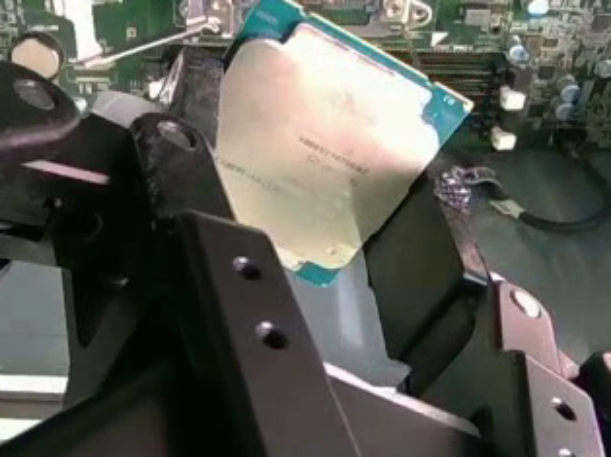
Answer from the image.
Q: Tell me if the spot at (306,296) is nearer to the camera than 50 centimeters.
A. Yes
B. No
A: A
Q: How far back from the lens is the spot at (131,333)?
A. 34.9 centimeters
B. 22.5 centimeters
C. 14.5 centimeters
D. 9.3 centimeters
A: D
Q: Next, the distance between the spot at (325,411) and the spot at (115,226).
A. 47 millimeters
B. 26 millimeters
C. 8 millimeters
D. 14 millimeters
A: A
